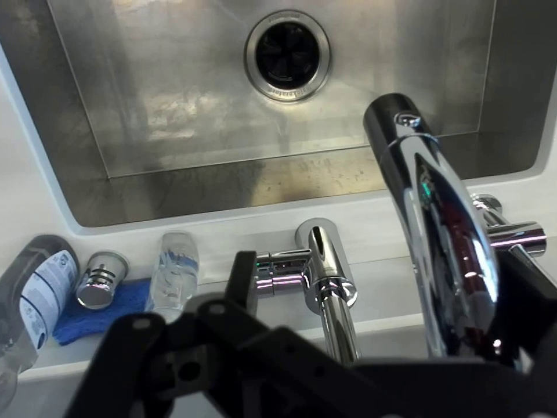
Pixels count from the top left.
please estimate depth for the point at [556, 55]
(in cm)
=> around 45.6 centimeters
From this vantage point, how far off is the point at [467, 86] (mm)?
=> around 622 millimeters
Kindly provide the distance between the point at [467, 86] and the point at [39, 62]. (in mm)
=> around 563 millimeters
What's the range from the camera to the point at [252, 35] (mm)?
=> around 571 millimeters
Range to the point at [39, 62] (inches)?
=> around 19.1 inches
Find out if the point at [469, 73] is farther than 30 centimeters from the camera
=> yes
